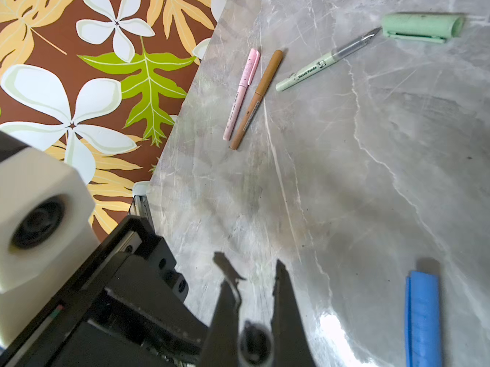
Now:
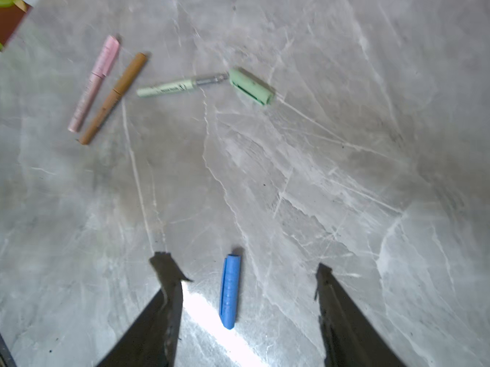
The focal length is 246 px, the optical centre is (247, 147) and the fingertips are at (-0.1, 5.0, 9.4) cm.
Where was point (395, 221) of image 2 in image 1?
out of view
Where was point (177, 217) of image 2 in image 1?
[326, 216]
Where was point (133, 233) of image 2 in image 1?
[277, 235]
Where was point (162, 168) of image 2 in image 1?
[304, 158]
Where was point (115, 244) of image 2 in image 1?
[261, 246]
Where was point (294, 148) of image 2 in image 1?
out of view
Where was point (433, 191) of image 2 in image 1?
out of view
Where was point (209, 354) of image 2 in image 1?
out of view
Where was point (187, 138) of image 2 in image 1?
[332, 119]
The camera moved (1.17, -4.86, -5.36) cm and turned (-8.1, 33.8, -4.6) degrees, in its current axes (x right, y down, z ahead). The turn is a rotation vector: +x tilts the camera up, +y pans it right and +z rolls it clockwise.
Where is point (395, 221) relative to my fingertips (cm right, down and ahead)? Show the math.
Match in image 1: out of view, so can't triangulate
Depth by eye: about 21.1 cm
Right of the camera: about 12.7 cm
Down from the camera: about 5.9 cm
From the fingertips = (right, down, depth) - fingertips = (12.7, 5.9, 21.1) - (-0.1, 5.0, 9.4) = (12.8, 0.9, 11.7) cm
Between the fingers? no
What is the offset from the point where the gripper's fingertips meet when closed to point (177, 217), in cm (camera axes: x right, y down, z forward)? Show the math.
Match in image 1: (326, 216)
Lens distortion: small
Without the rotation = (326, 216) rotated by (8.1, -33.8, 4.6) degrees = (172, 179)
Shift in y = 179 - 217 = -38 px
Pixels from centre = 179 - 147 = 32 px
Depth = (focal length * move down - pixels from centre * move ahead) / shift = (246 * (-4.86) - 32 * (-5.36)) / (-38) = (-1195.56 - (-171.52)) / (-38) = -1024.04 / (-38) = 26.9 cm
Right of the camera: about -7.6 cm
Down from the camera: about 7.1 cm
From the fingertips = (right, down, depth) - fingertips = (-7.6, 7.1, 26.9) - (-0.1, 5.0, 9.4) = (-7.5, 2.1, 17.5) cm
Between the fingers? no
